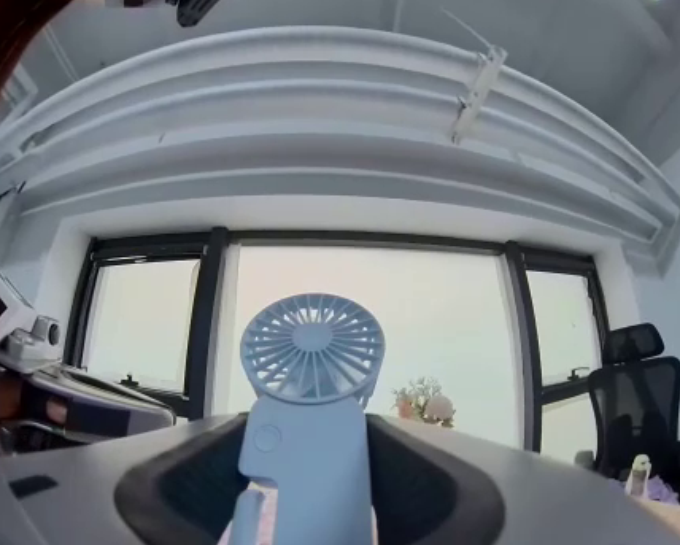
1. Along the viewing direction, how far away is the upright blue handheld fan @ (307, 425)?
Roughly 7.9 centimeters.
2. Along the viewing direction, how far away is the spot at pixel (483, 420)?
Roughly 104.3 centimeters.
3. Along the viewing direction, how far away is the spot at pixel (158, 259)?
Roughly 113.1 centimeters.
